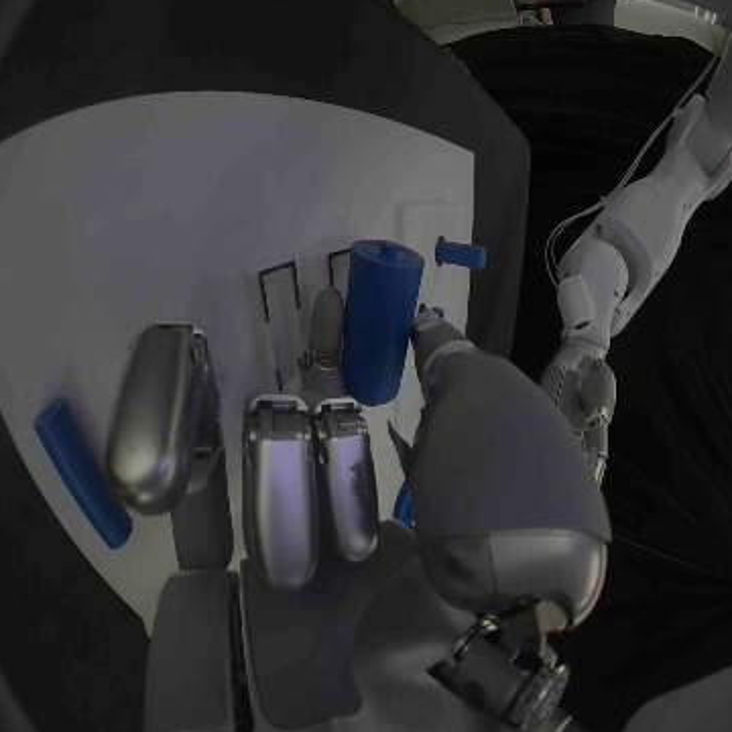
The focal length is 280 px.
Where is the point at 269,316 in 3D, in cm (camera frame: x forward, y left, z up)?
(12.0, 4.4, 1.8)

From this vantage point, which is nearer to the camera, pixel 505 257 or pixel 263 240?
pixel 263 240

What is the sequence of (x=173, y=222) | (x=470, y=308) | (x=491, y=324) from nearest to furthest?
(x=173, y=222), (x=470, y=308), (x=491, y=324)

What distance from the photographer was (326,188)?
136mm

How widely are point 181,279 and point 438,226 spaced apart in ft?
0.664

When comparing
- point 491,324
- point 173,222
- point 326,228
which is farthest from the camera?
point 491,324

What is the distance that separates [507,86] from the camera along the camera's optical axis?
96.9 centimetres

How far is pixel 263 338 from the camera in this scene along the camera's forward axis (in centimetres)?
13.0

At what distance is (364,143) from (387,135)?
24 millimetres

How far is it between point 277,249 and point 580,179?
1.455 meters

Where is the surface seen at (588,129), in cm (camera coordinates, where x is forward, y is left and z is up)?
(80.6, -100.5, 87.4)

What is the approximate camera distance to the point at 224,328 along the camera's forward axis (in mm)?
113

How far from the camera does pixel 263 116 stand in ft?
0.330

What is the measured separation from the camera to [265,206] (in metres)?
0.114

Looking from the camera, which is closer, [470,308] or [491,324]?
[470,308]

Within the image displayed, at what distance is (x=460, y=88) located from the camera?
22.2 centimetres

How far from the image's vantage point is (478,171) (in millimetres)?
287

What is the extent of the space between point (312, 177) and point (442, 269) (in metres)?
0.153

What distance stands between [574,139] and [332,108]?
1432 mm

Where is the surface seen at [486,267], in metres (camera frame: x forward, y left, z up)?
(0.363, -0.175, 0.115)

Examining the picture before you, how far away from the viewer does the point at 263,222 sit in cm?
11.5

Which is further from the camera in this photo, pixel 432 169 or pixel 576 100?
pixel 576 100

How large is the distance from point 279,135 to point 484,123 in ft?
1.002
